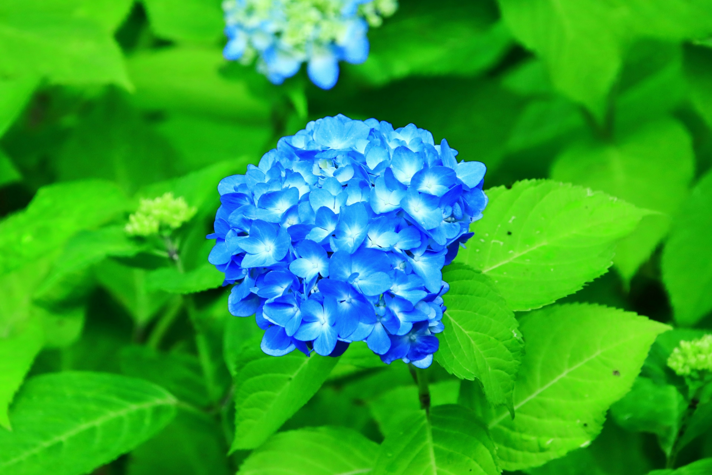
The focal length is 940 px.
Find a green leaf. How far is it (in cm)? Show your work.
Position in the image: (546, 240)
Endpoints: (456, 261), (644, 211)
Span in the image = √((644 - 456)² + (261 - 211)²) = 195 px
Actual span ≈ 11.0 cm
Distance from the camera = focal length · actual span / span in the image = 940 · 11.0 / 195 = 53.0 cm
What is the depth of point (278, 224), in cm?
46.2
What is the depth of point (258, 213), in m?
0.464
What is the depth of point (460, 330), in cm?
48.2
